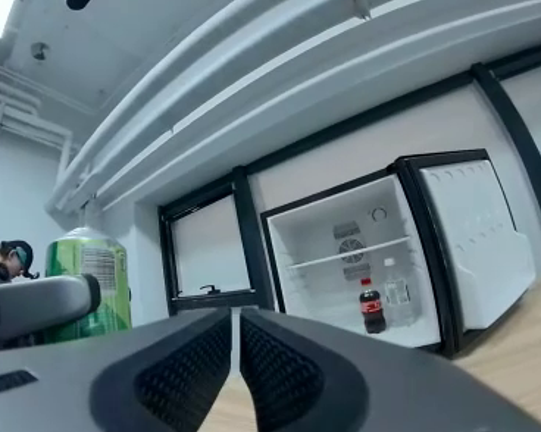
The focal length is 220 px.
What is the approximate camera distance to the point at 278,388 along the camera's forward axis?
0.078 m

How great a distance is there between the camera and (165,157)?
1.547 metres

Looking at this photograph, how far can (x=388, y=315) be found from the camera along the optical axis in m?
0.593

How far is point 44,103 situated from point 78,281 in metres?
3.069

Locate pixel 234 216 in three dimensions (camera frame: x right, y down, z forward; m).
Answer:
(-0.259, 0.006, 1.586)

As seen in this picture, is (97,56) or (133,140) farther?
(97,56)

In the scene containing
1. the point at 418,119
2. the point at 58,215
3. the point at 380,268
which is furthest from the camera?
the point at 58,215

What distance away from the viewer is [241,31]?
847 mm

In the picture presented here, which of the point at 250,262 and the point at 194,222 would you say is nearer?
the point at 250,262

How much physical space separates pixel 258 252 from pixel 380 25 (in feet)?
4.733

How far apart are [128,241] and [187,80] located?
1.404 metres

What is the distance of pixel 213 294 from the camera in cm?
155.4

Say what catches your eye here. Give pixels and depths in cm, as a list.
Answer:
- can (112, 284): 12.9 cm
- small fridge (371, 271): 71.4 cm
- cola bottle (371, 306): 59.1 cm

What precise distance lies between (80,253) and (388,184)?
0.635 m

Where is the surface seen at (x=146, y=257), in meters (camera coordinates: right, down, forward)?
(-1.029, 0.366, 1.668)

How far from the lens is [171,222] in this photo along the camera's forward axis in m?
1.899

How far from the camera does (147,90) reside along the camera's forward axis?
91.7cm

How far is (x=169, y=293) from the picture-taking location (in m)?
1.742
